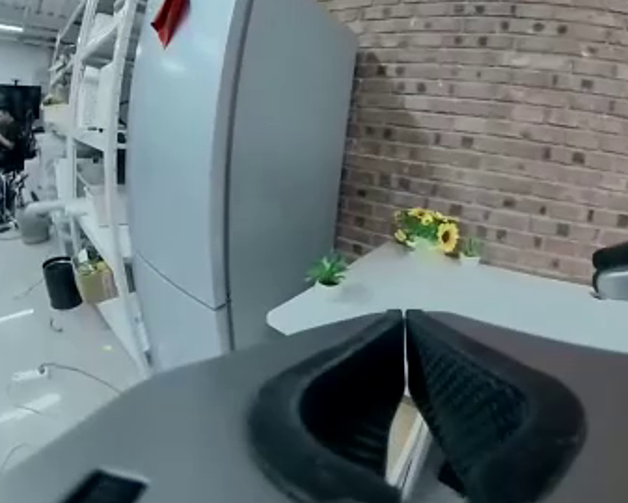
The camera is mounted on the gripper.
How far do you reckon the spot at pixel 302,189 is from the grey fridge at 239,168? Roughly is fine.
25 centimeters
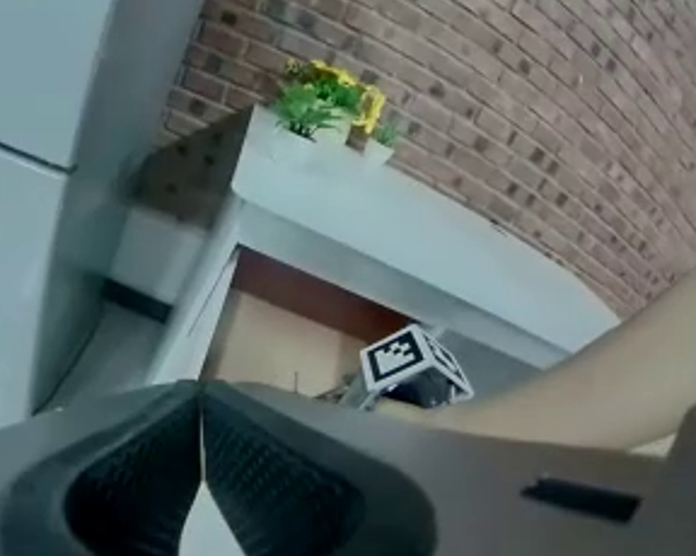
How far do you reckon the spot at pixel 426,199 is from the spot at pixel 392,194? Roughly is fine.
20 centimeters
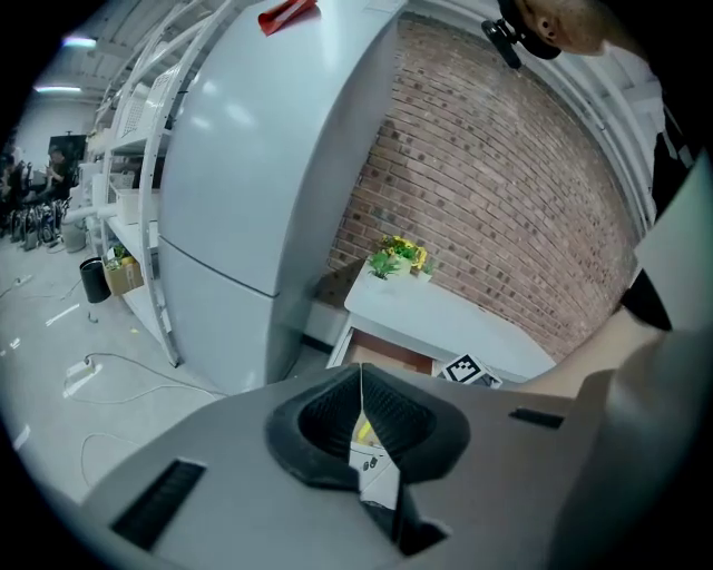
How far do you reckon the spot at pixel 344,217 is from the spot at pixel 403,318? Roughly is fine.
65 centimeters
